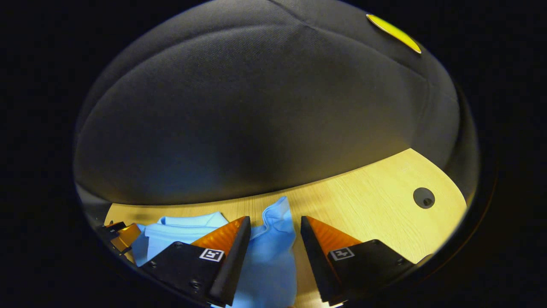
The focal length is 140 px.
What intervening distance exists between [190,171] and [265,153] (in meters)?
0.096

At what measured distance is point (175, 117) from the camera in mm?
90

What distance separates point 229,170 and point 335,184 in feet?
0.559

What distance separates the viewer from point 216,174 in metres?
0.159

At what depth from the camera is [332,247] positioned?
73 mm

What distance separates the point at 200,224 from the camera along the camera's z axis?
17.6 cm

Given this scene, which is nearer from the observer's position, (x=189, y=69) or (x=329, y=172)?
(x=189, y=69)

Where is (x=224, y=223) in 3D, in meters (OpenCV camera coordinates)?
(-0.075, 0.114, 0.176)

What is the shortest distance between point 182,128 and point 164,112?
2.5 centimetres

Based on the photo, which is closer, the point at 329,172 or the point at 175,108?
the point at 175,108

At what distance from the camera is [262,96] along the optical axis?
9.5 centimetres

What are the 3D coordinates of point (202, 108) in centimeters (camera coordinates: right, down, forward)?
(-5.7, -4.4, 9.1)

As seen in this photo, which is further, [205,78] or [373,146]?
[373,146]

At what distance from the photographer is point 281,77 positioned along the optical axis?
8.7cm

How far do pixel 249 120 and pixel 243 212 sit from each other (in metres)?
0.162

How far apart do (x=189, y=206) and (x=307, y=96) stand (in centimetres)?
28.5

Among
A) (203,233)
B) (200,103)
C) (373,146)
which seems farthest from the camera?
(373,146)

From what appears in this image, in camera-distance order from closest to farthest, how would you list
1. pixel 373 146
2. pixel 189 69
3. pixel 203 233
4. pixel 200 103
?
1. pixel 189 69
2. pixel 200 103
3. pixel 203 233
4. pixel 373 146

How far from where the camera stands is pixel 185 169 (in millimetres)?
141

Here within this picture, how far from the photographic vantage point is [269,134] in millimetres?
126

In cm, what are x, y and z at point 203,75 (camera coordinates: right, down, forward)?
(-5.0, -6.7, 7.1)

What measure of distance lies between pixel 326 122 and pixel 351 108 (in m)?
0.035

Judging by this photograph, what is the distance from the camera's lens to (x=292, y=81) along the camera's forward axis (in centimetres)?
9.1
